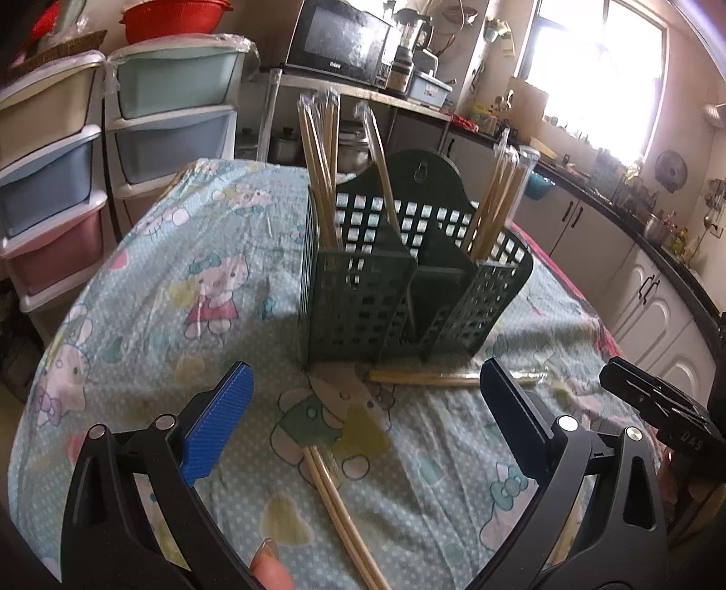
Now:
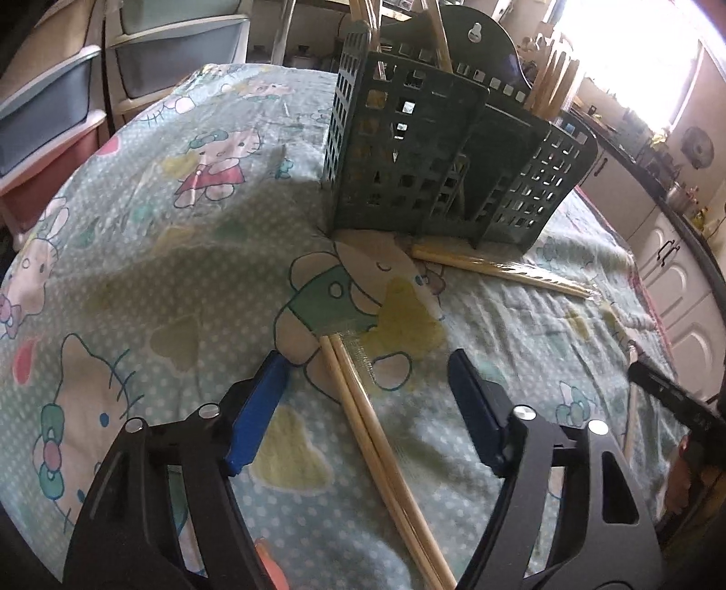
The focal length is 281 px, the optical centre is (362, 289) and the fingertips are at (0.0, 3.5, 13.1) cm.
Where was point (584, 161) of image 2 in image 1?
[521, 275]
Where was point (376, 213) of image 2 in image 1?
[340, 349]
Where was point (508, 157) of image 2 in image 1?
[445, 295]
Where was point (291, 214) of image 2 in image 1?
[276, 354]
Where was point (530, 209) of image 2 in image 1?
[473, 325]
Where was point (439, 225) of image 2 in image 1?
[394, 349]
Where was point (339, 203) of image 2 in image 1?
[310, 345]
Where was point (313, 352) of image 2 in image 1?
[302, 456]
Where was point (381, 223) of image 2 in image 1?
[346, 354]
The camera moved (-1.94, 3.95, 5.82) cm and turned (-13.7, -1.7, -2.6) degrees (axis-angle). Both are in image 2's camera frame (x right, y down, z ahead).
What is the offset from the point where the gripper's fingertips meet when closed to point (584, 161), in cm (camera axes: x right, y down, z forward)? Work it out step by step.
Match in image 1: (521, 275)
Lens distortion: too large to triangulate
Depth: about 13.6 cm
Right of the camera: about 15.8 cm
Down from the camera: about -9.1 cm
Offset = (right, down, depth) - fingertips = (15.8, -9.1, 13.6) - (0.0, 3.5, 13.1) = (15.8, -12.6, 0.5) cm
If I closed now, would that point be between the fingertips? no
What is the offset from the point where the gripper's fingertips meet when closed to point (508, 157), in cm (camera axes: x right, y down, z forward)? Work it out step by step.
Match in image 1: (445, 295)
Lens distortion: too large to triangulate
Depth: about 13.6 cm
Right of the camera: about 8.7 cm
Down from the camera: about -7.8 cm
Offset = (right, down, depth) - fingertips = (8.7, -7.8, 13.6) - (0.0, 3.5, 13.1) = (8.7, -11.3, 0.5) cm
If I closed now, would that point be between the fingertips? no
